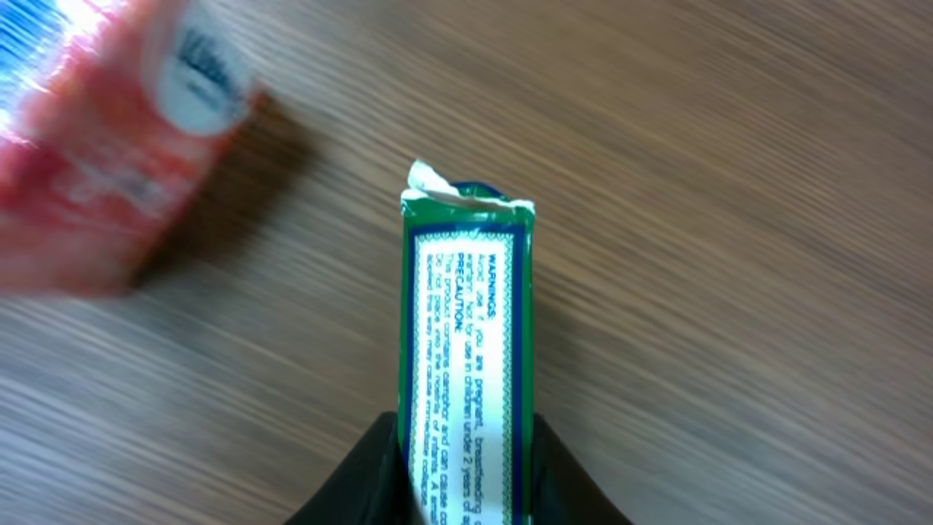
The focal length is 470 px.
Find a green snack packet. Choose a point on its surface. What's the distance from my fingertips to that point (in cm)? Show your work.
Where the fingertips would meet: pixel (461, 435), depth ≈ 9.5 cm
Green snack packet: pixel (468, 308), depth ≈ 7.7 cm
Forward = object depth − fingertip depth = 7.7 − 9.5 = -1.8 cm
Right of the fingertips ≈ 0.1 cm
Down from the fingertips ≈ -2.7 cm
Straight-line distance = √(forward² + right² + down²) = √((-1.8)² + 0.1² + (-2.7)²) = 3.2 cm
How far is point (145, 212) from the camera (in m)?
0.112
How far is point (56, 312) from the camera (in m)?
0.126
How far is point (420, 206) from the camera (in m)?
0.080
